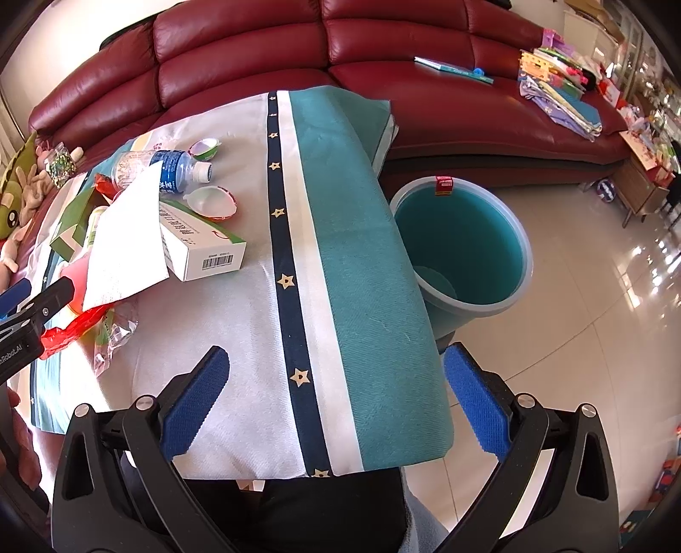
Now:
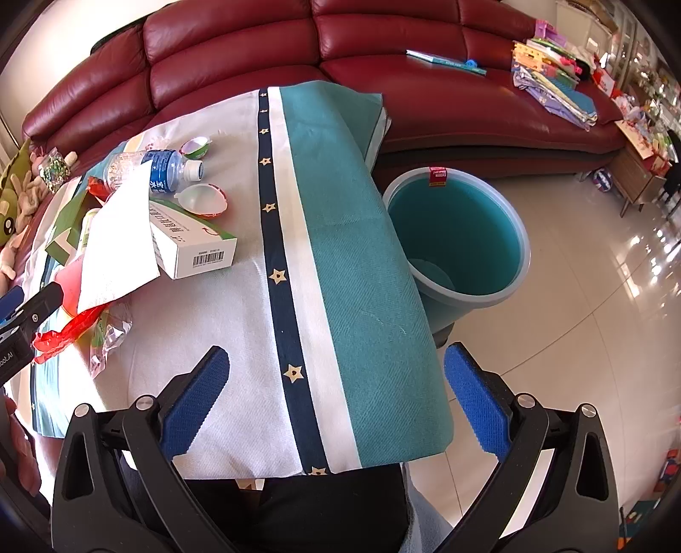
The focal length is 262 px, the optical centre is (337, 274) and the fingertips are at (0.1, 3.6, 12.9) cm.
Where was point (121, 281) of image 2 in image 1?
[128, 280]
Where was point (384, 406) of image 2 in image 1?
[388, 410]
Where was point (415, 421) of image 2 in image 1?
[418, 426]
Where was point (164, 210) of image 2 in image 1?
[174, 212]
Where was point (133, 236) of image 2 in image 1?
[142, 236]
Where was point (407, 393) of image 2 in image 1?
[411, 398]
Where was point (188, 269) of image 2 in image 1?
[198, 271]
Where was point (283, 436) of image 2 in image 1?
[288, 438]
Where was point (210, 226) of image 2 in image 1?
[219, 229]
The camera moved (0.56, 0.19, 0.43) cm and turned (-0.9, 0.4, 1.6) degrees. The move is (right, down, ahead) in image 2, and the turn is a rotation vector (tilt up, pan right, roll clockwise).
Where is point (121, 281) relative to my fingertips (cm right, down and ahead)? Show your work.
In image 1: (128, 280)
Lens distortion: too large to triangulate
Depth ≈ 18.3 cm
Right of the camera ≈ -20.1 cm
Down from the camera ≈ 0.7 cm
Offset = (right, down, depth) - fingertips = (-20.1, 0.7, 18.3) - (0.1, 3.6, 12.9) = (-20.2, -2.9, 5.4) cm
If I closed now, would that point be between the fingertips? no
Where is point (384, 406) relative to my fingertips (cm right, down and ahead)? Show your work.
In image 1: (388, 410)
Lens distortion: too large to triangulate
Depth ≈ 18.1 cm
Right of the camera ≈ 3.6 cm
Down from the camera ≈ 10.2 cm
Offset = (right, down, depth) - fingertips = (3.6, 10.2, 18.1) - (0.1, 3.6, 12.9) = (3.5, 6.6, 5.2) cm
If I closed now, would that point be between the fingertips? no
